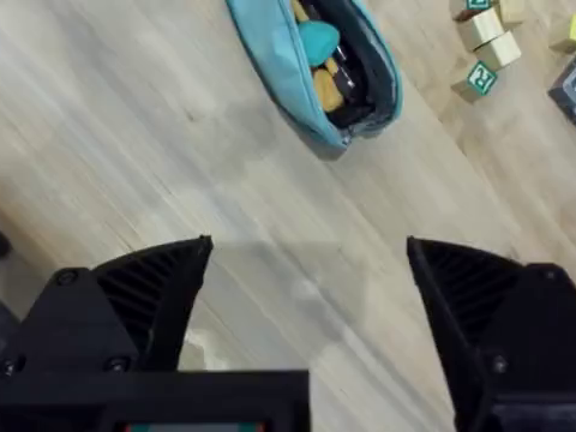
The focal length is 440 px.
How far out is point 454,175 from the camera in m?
0.488

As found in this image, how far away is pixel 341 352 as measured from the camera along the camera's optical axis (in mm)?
469

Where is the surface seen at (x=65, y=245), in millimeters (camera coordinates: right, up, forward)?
(-207, -27, 417)

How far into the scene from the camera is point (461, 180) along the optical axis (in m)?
0.490

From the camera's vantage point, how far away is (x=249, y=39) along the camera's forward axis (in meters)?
0.416

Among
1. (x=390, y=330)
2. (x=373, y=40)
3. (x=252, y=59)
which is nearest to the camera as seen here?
(x=373, y=40)

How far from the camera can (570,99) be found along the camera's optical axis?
0.486 metres

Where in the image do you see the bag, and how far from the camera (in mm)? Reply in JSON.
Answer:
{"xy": [275, 54], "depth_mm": 380}

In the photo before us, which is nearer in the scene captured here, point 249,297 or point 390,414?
point 249,297

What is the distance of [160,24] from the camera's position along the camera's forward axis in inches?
16.82

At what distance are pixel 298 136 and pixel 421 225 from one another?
168 mm

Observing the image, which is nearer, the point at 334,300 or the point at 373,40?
the point at 373,40

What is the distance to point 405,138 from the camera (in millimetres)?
476

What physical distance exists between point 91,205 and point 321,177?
0.225m

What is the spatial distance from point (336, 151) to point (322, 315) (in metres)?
0.173

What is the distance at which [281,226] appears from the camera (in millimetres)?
454

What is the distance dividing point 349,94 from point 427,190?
0.140 metres

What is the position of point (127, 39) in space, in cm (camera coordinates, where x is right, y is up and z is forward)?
(-15.2, 16.9, 42.2)
